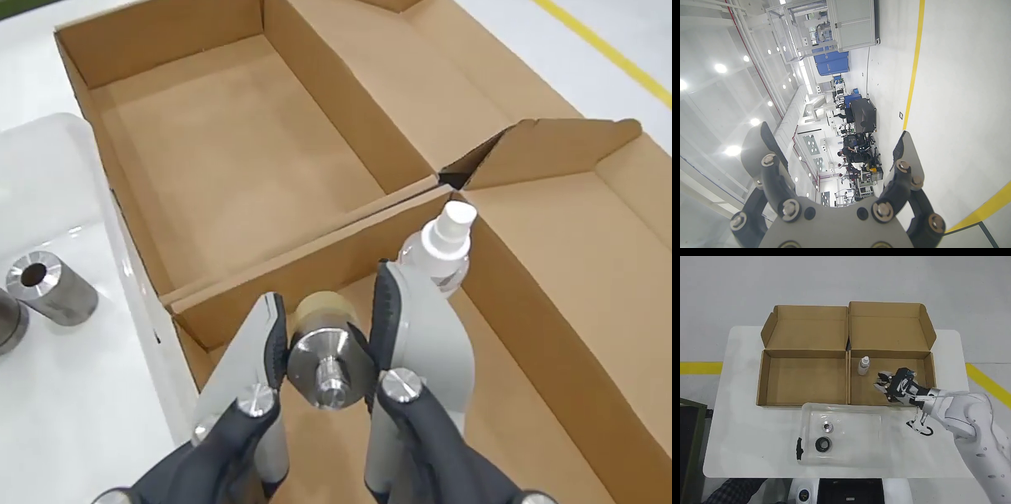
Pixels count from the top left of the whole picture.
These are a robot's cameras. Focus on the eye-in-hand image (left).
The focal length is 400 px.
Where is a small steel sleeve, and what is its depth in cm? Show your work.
Location: (53, 284)
Endpoints: (37, 312), (66, 265)
Size in pixels = √((66 − 37)² + (312 − 265)²) = 55 px
Actual size ≈ 3.8 cm
Depth = focal length × actual size ÷ size in pixels = 400 × 3.8 ÷ 55 = 27.6 cm
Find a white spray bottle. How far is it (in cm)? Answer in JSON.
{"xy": [442, 250], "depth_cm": 20.1}
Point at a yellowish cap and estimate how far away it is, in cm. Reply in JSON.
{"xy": [324, 349], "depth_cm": 10.6}
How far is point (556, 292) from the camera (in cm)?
25.5
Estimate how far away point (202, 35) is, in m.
0.425
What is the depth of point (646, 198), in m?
0.367
